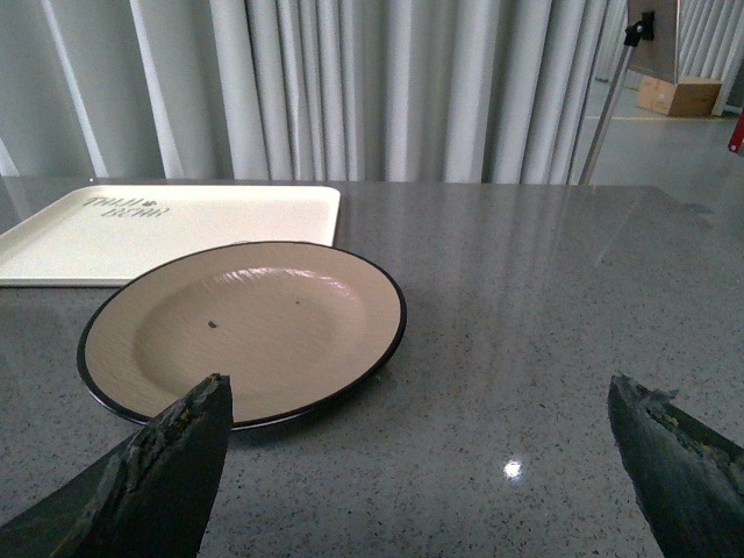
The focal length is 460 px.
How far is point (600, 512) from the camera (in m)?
0.249
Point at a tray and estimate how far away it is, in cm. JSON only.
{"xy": [101, 235], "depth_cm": 55.2}
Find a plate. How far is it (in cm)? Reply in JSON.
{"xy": [295, 320], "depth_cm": 37.0}
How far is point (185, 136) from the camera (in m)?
0.705
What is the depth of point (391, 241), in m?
0.550
